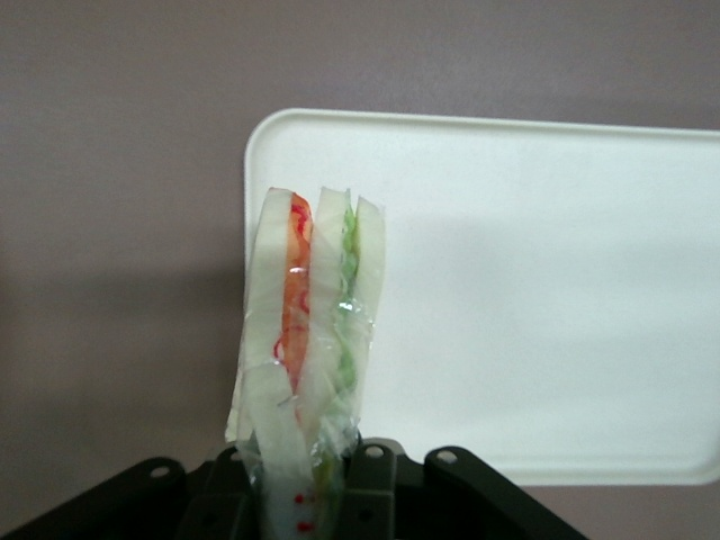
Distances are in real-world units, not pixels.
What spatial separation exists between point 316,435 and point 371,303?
0.045 meters

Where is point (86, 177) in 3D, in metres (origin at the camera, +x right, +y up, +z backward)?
(-0.185, 0.066, -0.289)

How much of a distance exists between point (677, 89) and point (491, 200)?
14.7cm

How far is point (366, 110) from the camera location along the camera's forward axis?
0.952 feet

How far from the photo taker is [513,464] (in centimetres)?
34.4

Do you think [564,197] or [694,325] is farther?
[694,325]

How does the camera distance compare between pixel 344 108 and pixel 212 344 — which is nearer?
pixel 344 108

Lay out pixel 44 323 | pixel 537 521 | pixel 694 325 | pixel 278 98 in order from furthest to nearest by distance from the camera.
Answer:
pixel 694 325 → pixel 44 323 → pixel 278 98 → pixel 537 521

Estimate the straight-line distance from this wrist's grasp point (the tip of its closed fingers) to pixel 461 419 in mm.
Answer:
200

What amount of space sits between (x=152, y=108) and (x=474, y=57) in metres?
0.214

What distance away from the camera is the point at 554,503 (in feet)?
1.167

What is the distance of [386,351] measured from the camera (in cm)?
32.0

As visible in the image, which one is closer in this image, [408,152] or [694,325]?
[408,152]

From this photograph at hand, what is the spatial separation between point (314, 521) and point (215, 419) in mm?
248

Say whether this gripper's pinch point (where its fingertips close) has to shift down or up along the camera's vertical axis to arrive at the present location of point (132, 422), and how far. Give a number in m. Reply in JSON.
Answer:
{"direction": "down", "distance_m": 0.057}

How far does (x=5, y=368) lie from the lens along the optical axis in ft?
1.019

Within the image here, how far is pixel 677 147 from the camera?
30.4 cm

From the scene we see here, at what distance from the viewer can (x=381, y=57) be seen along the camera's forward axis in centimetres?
28.4

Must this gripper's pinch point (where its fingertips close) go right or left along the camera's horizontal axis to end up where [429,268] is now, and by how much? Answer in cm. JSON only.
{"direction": "right", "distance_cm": 5.9}

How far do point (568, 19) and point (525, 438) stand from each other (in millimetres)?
301

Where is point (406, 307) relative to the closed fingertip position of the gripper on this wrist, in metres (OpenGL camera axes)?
(0.043, 0.029, -0.151)

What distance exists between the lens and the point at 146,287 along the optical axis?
305 mm

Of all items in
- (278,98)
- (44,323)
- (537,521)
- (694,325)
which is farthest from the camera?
(694,325)

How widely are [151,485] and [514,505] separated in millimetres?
83

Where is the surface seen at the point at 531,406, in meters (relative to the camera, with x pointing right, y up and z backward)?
(0.130, -0.101, -0.336)

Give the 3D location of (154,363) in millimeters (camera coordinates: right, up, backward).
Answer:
(-152, -64, -316)

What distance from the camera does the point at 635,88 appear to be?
0.296 m
